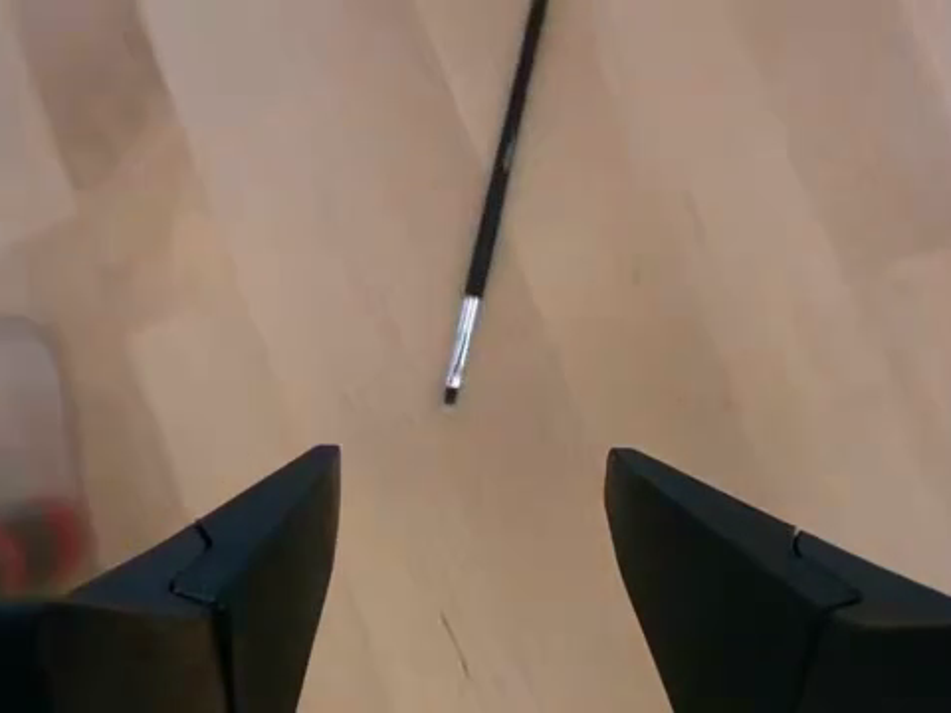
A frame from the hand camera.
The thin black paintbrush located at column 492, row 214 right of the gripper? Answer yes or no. Yes
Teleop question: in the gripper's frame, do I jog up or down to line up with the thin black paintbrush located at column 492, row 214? Move the gripper up.
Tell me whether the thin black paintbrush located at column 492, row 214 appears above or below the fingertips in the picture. The thin black paintbrush located at column 492, row 214 appears above the fingertips in the picture.
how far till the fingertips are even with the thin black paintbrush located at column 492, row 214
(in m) Around 0.122m to go.
